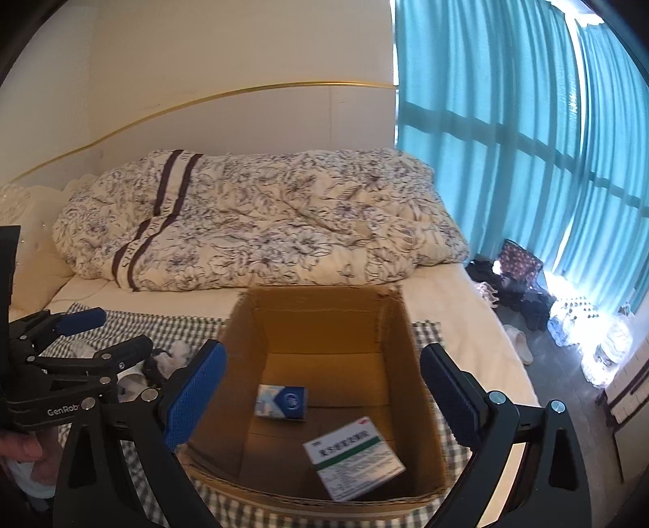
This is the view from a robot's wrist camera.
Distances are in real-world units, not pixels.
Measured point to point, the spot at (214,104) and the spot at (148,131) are 47.8cm apart.
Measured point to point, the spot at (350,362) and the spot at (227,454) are 24.8cm apart.
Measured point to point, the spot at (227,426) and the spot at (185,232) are 69.2cm apart.
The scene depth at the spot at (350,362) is 40.3cm.
